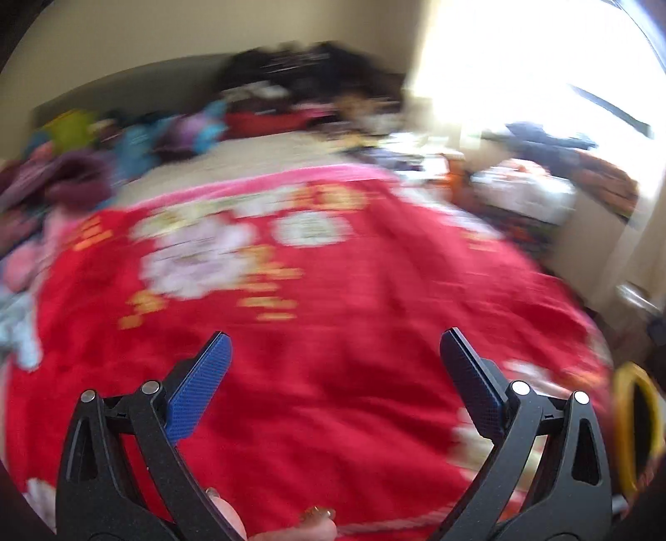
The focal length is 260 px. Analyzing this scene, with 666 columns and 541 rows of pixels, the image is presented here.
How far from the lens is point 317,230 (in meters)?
0.410

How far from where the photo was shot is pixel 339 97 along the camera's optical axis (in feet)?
4.426

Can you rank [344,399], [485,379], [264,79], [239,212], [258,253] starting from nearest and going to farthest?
[485,379]
[344,399]
[258,253]
[239,212]
[264,79]

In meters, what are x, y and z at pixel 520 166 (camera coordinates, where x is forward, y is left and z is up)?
(0.942, -0.924, 0.485)

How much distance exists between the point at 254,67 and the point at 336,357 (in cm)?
171.2

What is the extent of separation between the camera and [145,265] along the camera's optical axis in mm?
287

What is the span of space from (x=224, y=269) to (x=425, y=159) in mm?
1408

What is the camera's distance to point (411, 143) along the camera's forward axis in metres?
1.470

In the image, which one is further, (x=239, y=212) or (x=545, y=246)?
(x=545, y=246)

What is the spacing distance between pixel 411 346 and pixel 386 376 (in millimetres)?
39

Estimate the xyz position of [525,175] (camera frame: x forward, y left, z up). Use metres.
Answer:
(0.888, -0.899, 0.417)

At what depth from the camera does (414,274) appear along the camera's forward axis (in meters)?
0.322

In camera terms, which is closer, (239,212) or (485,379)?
(485,379)

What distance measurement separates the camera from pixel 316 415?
18.7 cm

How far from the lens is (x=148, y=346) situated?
0.204 m

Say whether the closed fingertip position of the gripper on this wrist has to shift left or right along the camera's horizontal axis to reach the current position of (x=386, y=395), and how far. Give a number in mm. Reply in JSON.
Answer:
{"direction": "right", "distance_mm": 47}

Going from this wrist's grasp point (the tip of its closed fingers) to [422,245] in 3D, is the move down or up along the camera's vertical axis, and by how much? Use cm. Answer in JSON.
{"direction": "up", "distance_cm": 6.7}

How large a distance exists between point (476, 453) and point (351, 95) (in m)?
1.719

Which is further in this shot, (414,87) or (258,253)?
(414,87)

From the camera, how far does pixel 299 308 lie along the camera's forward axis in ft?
0.880

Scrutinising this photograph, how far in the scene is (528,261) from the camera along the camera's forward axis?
389 mm

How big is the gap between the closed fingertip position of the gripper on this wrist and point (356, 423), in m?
0.112

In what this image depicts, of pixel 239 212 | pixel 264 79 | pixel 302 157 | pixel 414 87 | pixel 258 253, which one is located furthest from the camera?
pixel 414 87

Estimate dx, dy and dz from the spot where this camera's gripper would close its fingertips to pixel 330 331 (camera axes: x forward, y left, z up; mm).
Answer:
(116, 1, -30)

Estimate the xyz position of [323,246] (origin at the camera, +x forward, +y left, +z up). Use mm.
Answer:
(378, 13, 28)

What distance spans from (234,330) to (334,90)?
1581 millimetres

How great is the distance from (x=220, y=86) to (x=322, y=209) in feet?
4.805
